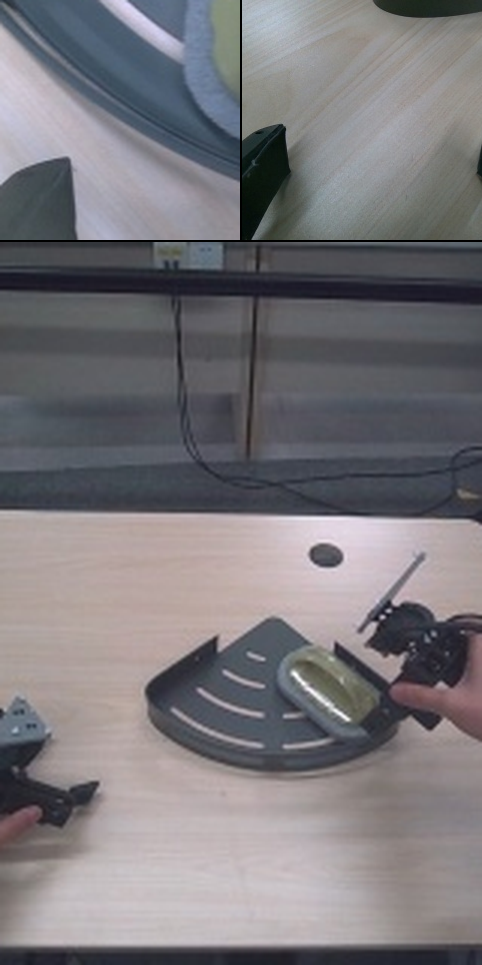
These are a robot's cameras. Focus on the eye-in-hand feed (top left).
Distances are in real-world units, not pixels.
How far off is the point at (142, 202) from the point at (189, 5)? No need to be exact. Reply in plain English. The distance is about 3 in.
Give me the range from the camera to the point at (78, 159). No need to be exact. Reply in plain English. I'd say 8 in.
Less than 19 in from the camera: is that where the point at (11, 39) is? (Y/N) Y
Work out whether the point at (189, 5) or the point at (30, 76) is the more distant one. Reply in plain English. The point at (30, 76) is the farther one.
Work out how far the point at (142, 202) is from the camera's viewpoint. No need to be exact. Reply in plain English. Roughly 8 in.
